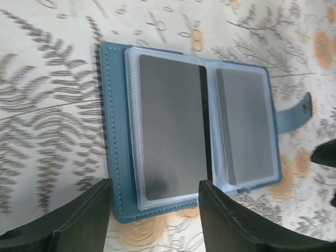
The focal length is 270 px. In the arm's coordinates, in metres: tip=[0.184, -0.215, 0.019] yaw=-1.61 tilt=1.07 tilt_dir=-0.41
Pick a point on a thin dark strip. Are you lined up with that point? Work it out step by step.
Thin dark strip: at (206, 123)
Going straight down, the gripper lands at: (147, 185)
Gap right in the image ≈ 0.045 m
Gap up in the image ≈ 0.041 m
Image right, in the arm's axes = (cos(yaw), sin(yaw)) = (cos(-1.61), sin(-1.61)) = (-0.039, -0.999)
Image up, in the arm's axes = (-sin(yaw), cos(yaw)) = (0.999, -0.039)
Move = gap right × image right + gap up × image up = 0.045 × (-0.039, -0.999) + 0.041 × (0.999, -0.039) = (0.039, -0.047) m
Goal = tip + move = (0.184, -0.215) + (0.039, -0.047) = (0.223, -0.262) m
Distance to move = √(0.039² + (-0.047)²) = 0.061 m
Lined up (within 0.02 m)? 0.061 ≥ 0.02, so no
